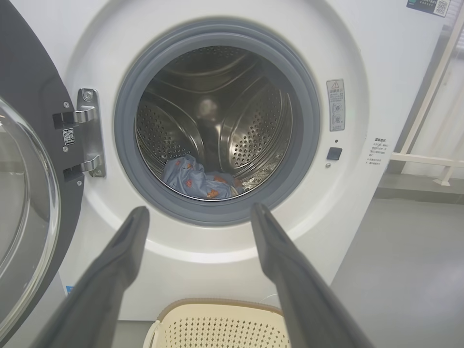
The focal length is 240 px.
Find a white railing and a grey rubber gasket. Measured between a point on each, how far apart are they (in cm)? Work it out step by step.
White railing: at (460, 139), depth ≈ 123.3 cm
Grey rubber gasket: at (235, 33), depth ≈ 31.6 cm
Difference across the image ≈ 138.6 cm
Depth difference = 123.3 − 31.6 = 91.7 cm
Total distance = √(difference across the image² + depth difference²) = √(138.6² + 91.7²) = 166.2 cm
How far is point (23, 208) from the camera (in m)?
0.271
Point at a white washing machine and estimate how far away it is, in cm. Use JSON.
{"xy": [291, 91], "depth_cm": 36.2}
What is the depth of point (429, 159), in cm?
129.7
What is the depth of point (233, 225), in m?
0.466
